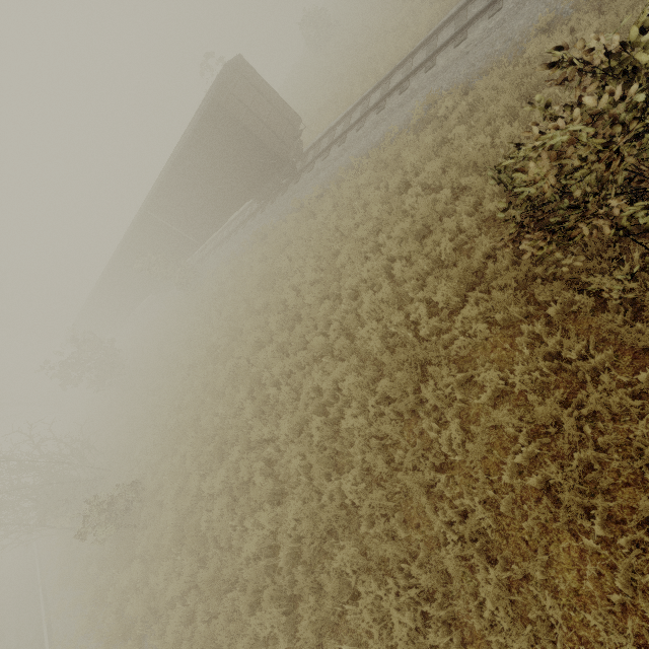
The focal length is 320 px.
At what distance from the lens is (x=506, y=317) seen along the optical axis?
5.65 meters

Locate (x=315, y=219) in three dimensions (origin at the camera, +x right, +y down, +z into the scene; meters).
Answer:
(-0.37, -4.54, 14.04)

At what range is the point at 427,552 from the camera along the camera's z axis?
16.5 feet

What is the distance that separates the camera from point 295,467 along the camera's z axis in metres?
7.53

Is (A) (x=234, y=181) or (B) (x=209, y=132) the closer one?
(B) (x=209, y=132)

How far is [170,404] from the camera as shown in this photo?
15781mm

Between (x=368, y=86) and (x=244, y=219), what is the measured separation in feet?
31.1

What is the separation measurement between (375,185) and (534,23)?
17.7 ft

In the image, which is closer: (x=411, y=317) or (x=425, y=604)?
(x=425, y=604)

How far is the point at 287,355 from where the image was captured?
35.1ft

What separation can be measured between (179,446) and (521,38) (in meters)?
17.2

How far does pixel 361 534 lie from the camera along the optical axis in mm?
5957

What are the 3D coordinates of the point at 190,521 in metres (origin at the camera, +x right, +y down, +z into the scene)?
(-3.90, 5.73, 9.43)

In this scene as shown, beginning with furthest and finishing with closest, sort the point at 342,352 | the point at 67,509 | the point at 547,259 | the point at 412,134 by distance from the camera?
the point at 67,509 → the point at 412,134 → the point at 342,352 → the point at 547,259

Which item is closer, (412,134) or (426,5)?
(412,134)

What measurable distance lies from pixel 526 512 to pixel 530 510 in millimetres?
62

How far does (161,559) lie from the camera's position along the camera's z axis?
961 centimetres

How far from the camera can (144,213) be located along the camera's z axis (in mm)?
19141

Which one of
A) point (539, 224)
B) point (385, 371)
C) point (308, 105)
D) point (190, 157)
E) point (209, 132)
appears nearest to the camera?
point (539, 224)

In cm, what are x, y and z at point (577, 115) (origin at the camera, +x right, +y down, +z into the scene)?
(251, -207, 321)

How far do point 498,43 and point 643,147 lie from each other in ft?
26.4

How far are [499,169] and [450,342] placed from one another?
308 cm

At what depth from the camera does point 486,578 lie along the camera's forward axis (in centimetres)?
437
